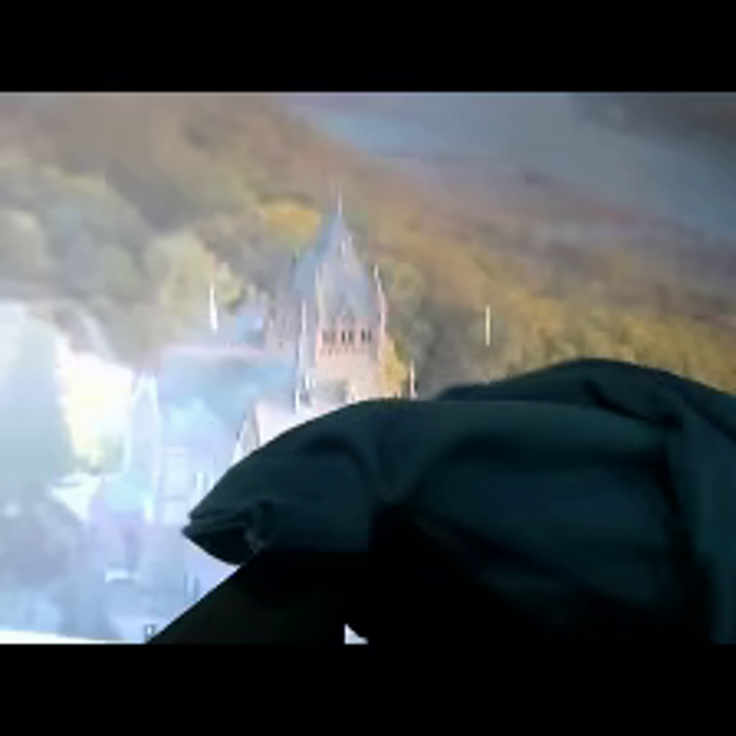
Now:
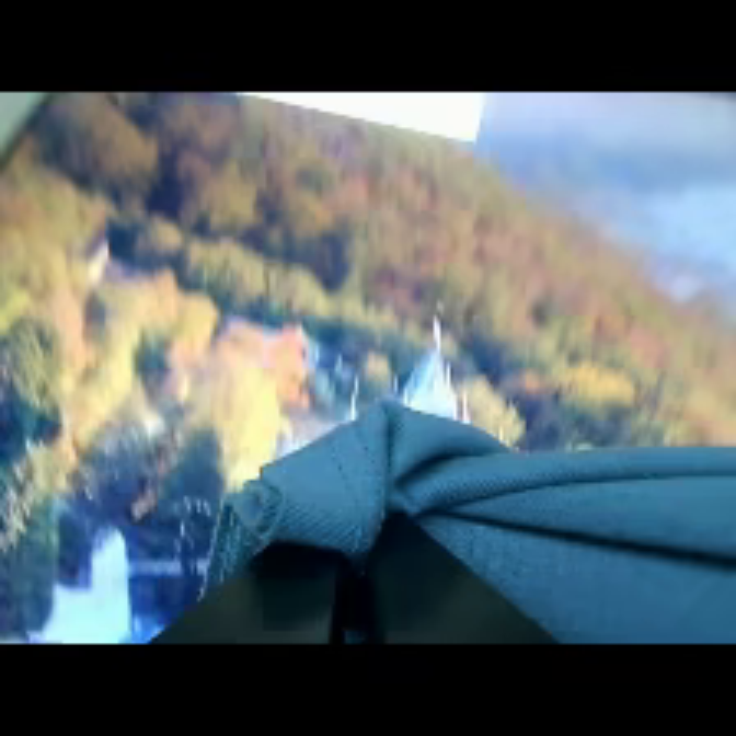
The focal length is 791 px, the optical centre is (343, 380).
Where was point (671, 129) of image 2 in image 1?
out of view
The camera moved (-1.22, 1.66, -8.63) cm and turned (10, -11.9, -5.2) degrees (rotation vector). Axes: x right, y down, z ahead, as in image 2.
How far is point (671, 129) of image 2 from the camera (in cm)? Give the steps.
Match in image 1: out of view, so can't triangulate
Depth by eye: about 73.1 cm
